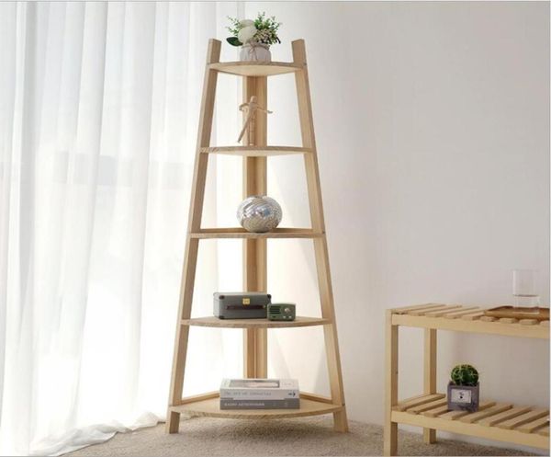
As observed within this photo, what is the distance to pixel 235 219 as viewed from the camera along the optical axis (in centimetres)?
367

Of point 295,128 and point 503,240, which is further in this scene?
point 295,128

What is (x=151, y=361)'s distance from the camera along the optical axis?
333 centimetres

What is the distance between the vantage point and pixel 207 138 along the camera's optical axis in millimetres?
3170

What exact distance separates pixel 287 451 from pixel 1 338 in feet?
3.33

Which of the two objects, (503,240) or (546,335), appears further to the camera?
(503,240)

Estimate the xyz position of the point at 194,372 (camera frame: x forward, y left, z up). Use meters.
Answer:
(3.48, 0.33, -0.59)

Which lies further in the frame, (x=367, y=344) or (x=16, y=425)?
(x=367, y=344)

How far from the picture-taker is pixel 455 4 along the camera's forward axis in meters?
3.11

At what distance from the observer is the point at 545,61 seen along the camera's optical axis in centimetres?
287

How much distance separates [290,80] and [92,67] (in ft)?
3.06

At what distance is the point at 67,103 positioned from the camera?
2.93 meters

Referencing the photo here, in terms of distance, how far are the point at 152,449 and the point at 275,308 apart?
0.65 meters

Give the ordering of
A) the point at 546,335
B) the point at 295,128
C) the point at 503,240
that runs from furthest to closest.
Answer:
the point at 295,128 → the point at 503,240 → the point at 546,335

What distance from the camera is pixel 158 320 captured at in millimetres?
3340

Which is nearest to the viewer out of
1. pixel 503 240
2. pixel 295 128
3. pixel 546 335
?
pixel 546 335

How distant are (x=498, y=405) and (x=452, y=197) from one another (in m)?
0.75

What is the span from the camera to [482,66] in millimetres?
3029

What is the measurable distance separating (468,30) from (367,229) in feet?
2.74

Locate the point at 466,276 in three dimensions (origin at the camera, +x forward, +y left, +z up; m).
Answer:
(3.06, -0.69, -0.17)

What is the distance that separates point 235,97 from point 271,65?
56cm

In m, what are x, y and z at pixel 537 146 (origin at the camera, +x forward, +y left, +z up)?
(2.89, -0.89, 0.28)

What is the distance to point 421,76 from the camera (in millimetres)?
3186
